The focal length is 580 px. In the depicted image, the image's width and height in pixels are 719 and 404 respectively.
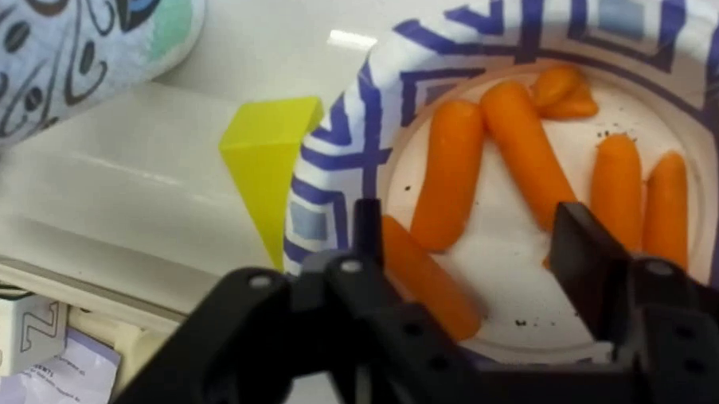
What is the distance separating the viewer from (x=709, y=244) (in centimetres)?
17.7

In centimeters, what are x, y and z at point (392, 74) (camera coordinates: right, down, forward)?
(0.9, -3.4, 15.3)

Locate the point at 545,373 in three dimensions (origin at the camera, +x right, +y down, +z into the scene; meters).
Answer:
(0.030, 0.028, 0.097)

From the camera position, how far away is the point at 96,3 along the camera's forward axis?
0.432 ft

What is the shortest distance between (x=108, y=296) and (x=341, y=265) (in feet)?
0.515

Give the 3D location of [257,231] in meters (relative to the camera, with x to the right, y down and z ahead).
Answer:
(-0.039, 0.011, 0.223)

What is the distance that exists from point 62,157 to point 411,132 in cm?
14.3

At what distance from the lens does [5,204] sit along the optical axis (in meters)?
0.247

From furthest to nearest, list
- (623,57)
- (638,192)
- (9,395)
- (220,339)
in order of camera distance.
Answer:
(9,395) → (638,192) → (623,57) → (220,339)

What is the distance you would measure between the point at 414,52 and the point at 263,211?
8.1 centimetres

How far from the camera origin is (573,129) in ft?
0.584

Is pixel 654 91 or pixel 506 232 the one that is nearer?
pixel 654 91

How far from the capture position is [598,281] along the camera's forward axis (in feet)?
0.447

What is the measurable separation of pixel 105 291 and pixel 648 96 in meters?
0.217

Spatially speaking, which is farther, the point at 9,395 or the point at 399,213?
the point at 9,395

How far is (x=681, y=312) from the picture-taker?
0.336ft

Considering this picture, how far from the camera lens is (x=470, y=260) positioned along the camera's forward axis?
20.0 cm

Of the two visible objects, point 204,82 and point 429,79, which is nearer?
point 429,79

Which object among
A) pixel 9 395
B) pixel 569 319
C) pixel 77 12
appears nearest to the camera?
pixel 77 12

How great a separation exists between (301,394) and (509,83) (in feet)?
0.501

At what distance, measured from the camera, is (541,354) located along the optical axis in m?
0.205

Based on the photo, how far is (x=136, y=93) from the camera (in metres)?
0.214

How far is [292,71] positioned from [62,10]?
87 millimetres
